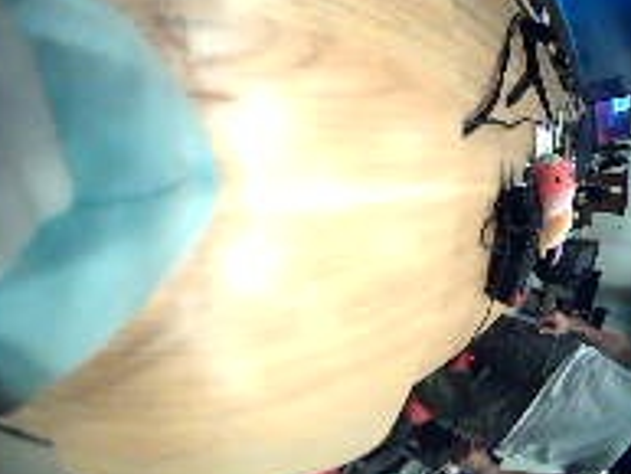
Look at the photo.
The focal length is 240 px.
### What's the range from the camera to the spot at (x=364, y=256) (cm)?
14.5 cm.

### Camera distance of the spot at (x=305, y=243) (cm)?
12.2 cm.

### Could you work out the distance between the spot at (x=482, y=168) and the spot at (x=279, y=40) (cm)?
30.6 cm.

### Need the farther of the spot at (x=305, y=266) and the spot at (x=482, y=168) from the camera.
The spot at (x=482, y=168).

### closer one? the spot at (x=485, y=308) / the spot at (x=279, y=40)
The spot at (x=279, y=40).

